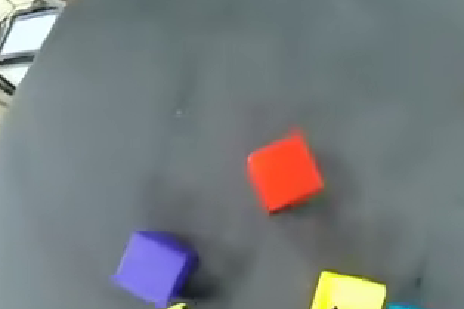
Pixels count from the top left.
Can you estimate how wide the red cube at [282, 169] actually is?
about 1.3 inches
How far is the red cube at [282, 169] located from the small yellow cube at [358, 296]?
about 3.0 inches
From this vantage point, how far off is the small yellow cube at [358, 296]?
about 5.9 inches
